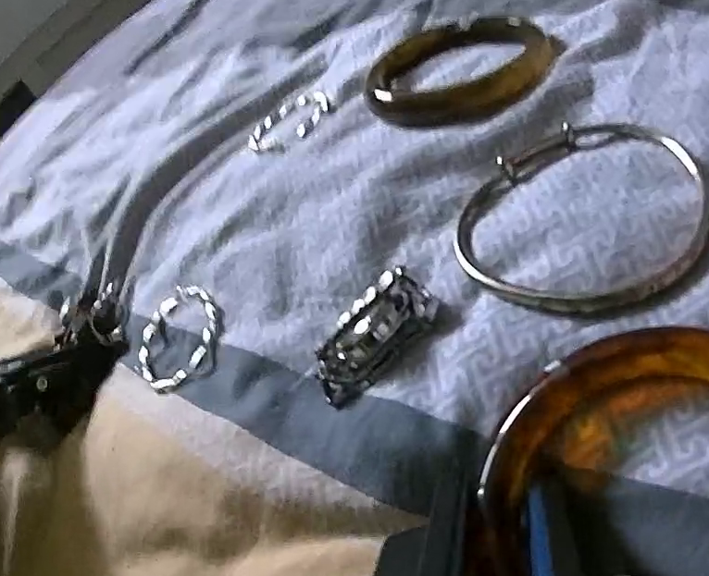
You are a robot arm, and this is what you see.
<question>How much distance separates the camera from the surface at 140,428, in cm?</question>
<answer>The distance from the camera to the surface at 140,428 is 17.4 cm.</answer>
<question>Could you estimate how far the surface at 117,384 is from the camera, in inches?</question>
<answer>The surface at 117,384 has a depth from the camera of 7.9 in.</answer>
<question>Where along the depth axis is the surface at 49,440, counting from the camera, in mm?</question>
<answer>Along the camera's viewing axis, the surface at 49,440 is 198 mm out.</answer>
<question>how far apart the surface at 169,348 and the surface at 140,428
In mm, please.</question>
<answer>The straight-line distance between the surface at 169,348 and the surface at 140,428 is 32 mm.</answer>
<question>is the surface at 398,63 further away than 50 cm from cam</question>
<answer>nope</answer>
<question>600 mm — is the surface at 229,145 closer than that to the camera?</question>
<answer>yep</answer>
